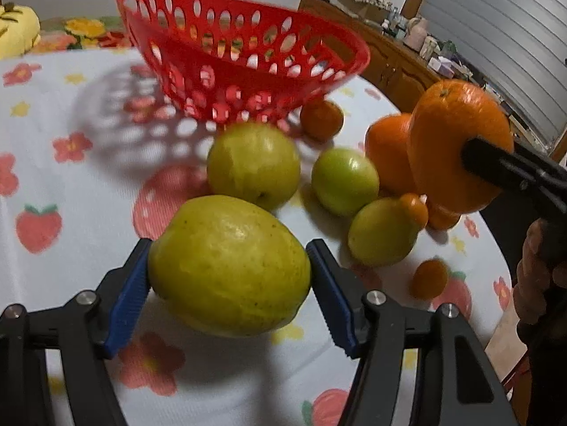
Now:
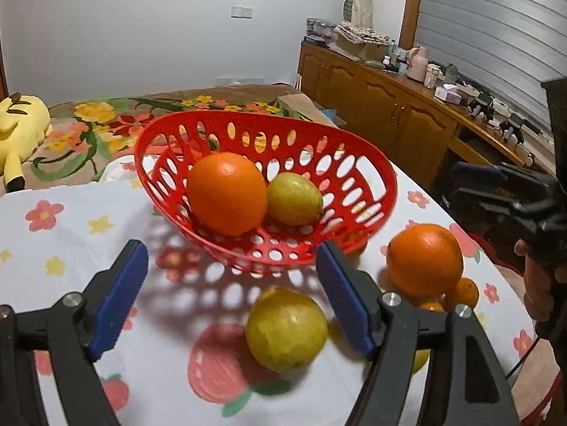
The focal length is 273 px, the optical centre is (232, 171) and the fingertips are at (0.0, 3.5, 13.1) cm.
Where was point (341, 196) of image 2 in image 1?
[308, 68]
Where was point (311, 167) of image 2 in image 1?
[276, 45]
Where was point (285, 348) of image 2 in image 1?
[252, 166]
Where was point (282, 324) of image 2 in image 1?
[250, 140]
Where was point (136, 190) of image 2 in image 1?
[114, 55]
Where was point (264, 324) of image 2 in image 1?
[231, 140]
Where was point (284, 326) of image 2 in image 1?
[253, 144]
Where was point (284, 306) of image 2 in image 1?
[253, 126]
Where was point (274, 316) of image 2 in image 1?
[242, 133]
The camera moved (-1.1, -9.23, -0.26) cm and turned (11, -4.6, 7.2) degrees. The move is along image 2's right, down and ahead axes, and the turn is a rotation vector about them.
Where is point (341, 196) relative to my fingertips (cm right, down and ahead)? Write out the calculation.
In image 1: (308, 68)
Lens distortion: too large to triangulate
Estimated depth ~ 29.3 cm
Right of the camera ~ 12.5 cm
Down from the camera ~ 2.8 cm
From the fingertips = (right, down, depth) - fingertips = (12.5, 2.8, 29.3) - (0.0, 3.5, 13.1) = (12.5, -0.7, 16.2) cm
If I closed now, would that point be between the fingertips? no
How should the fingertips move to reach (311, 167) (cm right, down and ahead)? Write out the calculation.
In image 1: (276, 45)
Lens distortion: too large to triangulate
Estimated depth ~ 33.6 cm
Right of the camera ~ 10.0 cm
Down from the camera ~ -0.5 cm
From the fingertips = (right, down, depth) - fingertips = (10.0, -0.5, 33.6) - (0.0, 3.5, 13.1) = (10.0, -4.0, 20.5) cm
If I closed now, would that point be between the fingertips? no
